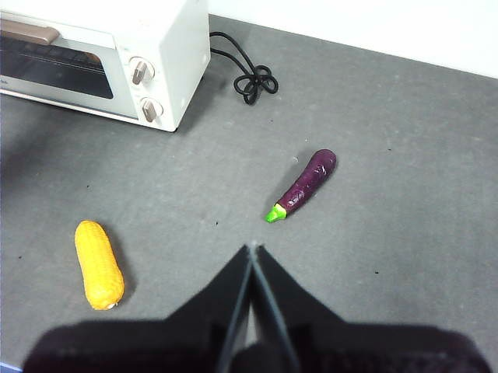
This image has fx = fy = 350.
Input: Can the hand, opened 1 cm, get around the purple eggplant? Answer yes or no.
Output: No.
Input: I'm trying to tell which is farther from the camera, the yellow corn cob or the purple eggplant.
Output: The purple eggplant.
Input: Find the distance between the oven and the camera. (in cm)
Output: 45.6 cm.
